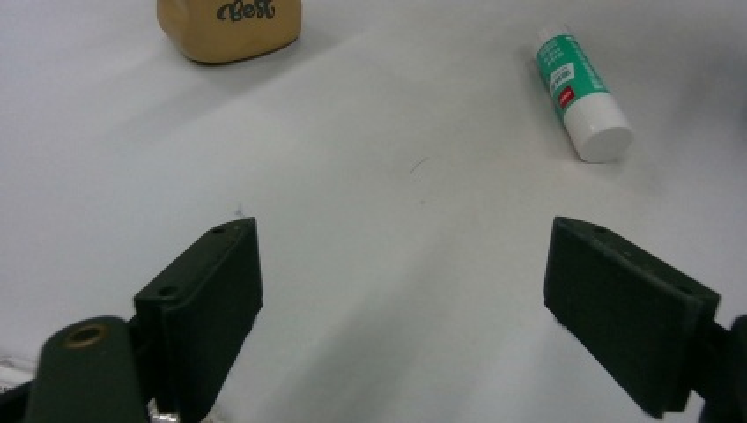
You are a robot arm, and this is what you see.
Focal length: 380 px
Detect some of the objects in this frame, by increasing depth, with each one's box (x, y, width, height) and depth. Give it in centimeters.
1. green glue stick: [536, 26, 96, 136], 18.6 cm
2. brown object: [157, 0, 144, 63], 20.9 cm

